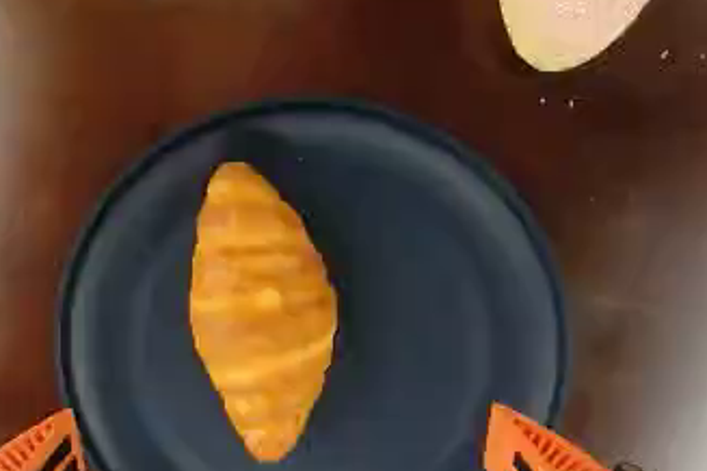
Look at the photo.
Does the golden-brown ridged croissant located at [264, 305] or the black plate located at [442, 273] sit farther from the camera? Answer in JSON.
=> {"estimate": "black plate"}
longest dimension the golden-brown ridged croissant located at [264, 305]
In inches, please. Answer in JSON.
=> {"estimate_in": 5.4}
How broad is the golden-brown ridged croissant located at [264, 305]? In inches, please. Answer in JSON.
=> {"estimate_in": 2.6}
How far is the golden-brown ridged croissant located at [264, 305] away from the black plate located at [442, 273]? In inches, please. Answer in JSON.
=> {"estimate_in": 3.7}
